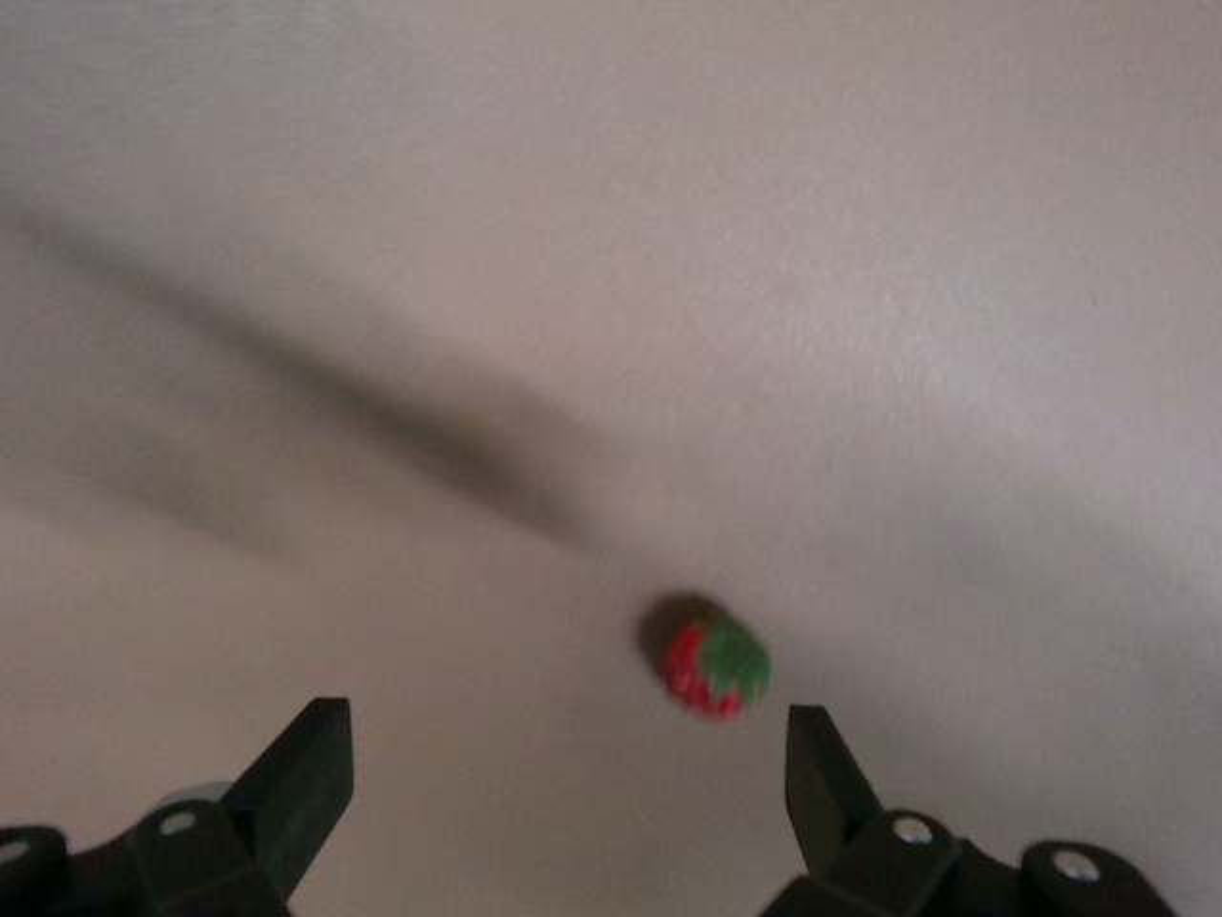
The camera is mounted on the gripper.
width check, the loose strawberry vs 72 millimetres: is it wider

No.

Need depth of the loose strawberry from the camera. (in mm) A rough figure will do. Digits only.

218

